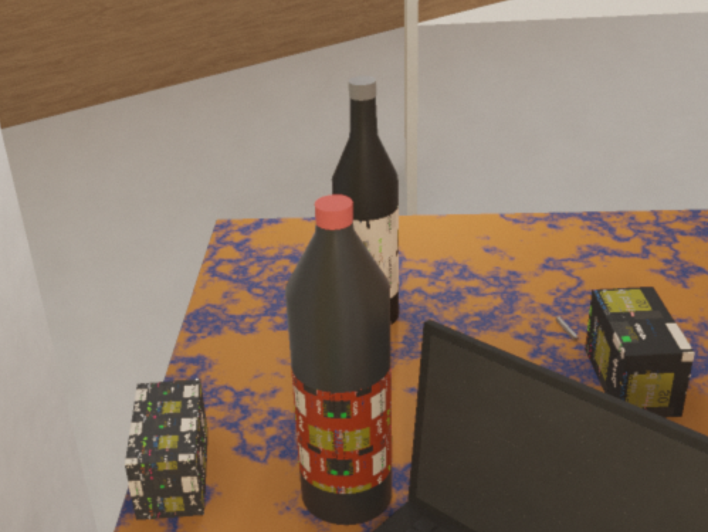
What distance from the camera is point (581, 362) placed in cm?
108.3

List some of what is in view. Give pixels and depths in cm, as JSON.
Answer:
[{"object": "box", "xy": [639, 349], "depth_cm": 96.2}, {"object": "bottle", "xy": [341, 370], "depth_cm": 78.2}]

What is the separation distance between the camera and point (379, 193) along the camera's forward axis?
1.060 meters

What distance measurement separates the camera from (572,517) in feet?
2.493

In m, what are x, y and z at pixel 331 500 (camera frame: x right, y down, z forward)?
(-0.021, 0.214, 0.858)

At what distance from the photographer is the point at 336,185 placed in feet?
3.512

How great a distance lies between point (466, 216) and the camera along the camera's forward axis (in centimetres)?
140.1

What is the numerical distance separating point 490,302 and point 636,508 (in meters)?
0.498

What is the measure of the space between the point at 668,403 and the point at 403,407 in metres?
0.268

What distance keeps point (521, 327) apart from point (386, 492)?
1.134 feet

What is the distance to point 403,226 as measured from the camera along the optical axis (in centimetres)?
138.1

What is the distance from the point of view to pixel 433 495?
85.8cm

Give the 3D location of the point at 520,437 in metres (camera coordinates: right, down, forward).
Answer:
(0.133, 0.139, 0.771)

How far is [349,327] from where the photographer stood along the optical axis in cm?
76.1
